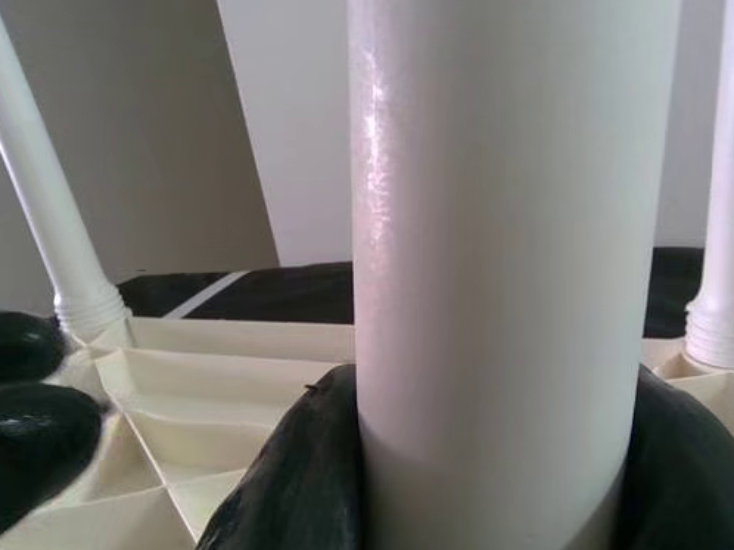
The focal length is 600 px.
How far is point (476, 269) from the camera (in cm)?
6.1
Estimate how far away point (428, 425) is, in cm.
6.5
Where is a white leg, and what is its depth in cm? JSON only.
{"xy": [512, 106], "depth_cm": 5.7}
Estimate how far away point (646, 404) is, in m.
0.074
